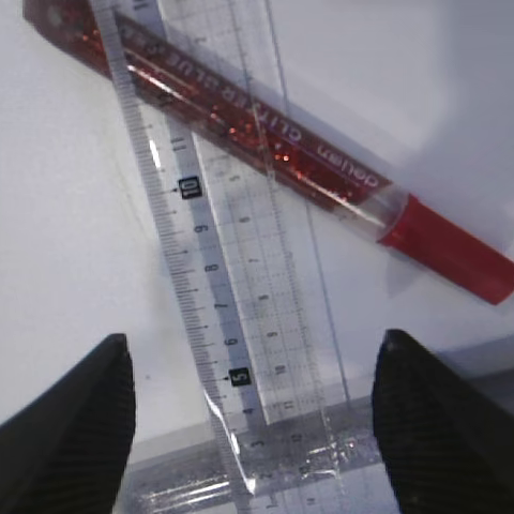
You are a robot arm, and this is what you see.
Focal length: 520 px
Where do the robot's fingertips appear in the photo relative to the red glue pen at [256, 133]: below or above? below
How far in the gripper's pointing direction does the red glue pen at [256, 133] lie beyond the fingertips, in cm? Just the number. 1.7
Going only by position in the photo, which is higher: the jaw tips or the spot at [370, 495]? the jaw tips
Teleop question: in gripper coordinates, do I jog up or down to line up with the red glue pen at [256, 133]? up
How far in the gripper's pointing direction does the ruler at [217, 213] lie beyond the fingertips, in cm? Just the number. 1.4
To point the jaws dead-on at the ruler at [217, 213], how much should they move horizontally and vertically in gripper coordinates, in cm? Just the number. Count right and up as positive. [-0.8, 2.7]
